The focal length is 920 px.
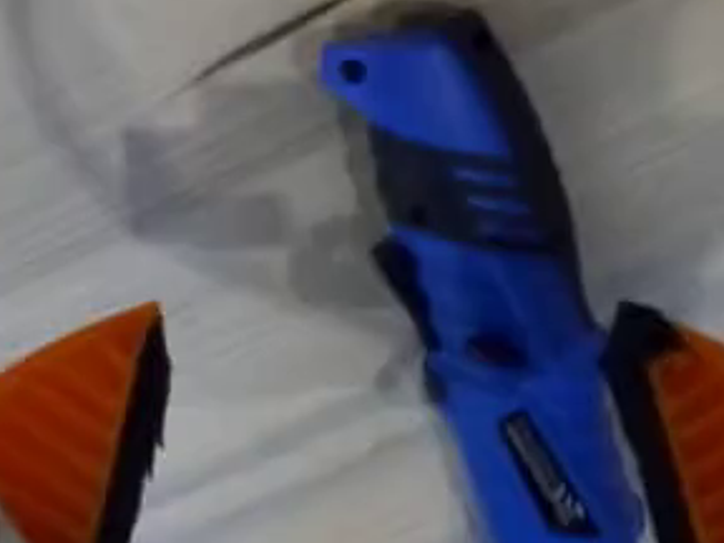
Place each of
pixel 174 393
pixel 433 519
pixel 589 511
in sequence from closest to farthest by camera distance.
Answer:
pixel 589 511
pixel 174 393
pixel 433 519

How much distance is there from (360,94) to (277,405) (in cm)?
11.3

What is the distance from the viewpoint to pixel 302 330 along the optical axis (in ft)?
0.938

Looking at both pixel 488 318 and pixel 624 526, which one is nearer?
pixel 488 318

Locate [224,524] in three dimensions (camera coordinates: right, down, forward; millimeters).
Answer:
(-47, 86, 312)

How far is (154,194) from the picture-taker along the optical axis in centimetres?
26.7

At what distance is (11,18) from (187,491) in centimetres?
15.6

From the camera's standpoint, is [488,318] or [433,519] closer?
[488,318]

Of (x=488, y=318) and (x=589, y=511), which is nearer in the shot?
(x=488, y=318)

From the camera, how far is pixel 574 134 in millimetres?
267

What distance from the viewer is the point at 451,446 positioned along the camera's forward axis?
0.305 m

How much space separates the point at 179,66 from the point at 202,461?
0.420 ft

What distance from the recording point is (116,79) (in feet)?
0.833

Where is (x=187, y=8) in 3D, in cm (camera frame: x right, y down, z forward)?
(-4.7, -7.0, 24.8)

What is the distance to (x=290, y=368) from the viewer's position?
291mm

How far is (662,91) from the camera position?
26.5cm

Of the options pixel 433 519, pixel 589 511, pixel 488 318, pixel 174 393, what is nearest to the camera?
pixel 488 318

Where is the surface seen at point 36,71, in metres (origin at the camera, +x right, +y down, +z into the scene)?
(-0.088, -0.054, 0.252)

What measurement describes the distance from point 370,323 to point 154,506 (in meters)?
0.098

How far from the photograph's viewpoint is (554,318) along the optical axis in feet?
0.816

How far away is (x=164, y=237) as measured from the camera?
272mm

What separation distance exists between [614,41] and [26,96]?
0.163 metres

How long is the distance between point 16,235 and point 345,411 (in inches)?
4.48
